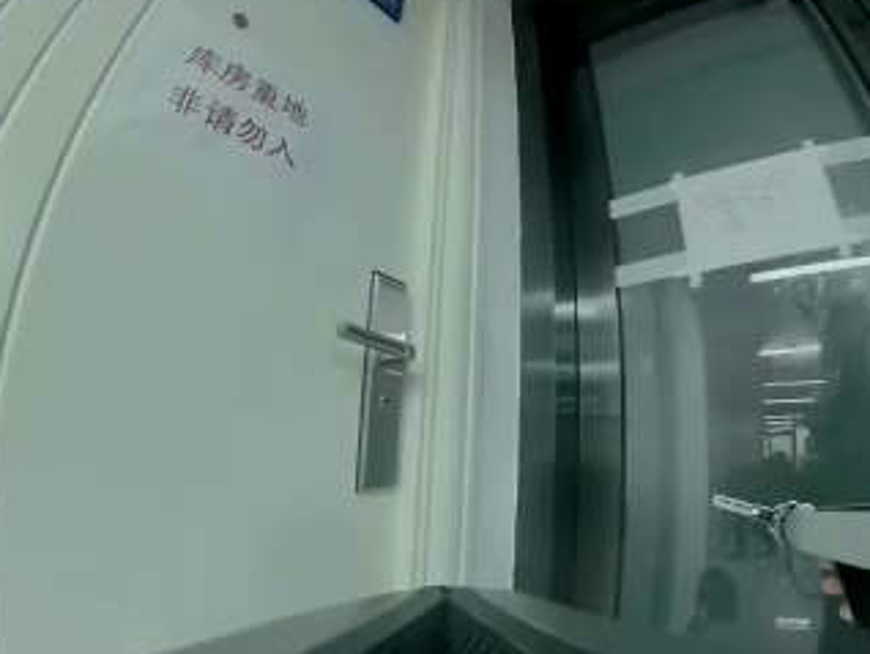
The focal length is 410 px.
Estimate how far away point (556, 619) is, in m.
0.086
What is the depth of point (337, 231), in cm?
57.0
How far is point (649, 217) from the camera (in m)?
0.864
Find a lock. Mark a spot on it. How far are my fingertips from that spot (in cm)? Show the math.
Where the fingertips would meet: pixel (475, 574), depth ≈ 11.0 cm
Lock: pixel (378, 417), depth ≈ 59.4 cm
Ahead = object depth - fingertip depth = 59.4 - 11.0 = 48.4 cm
Right of the fingertips ≈ -10.8 cm
Down from the fingertips ≈ -0.7 cm
Straight-line distance = √(ahead² + right² + down²) = √(48.4² + (-10.8)² + (-0.7)²) = 49.6 cm
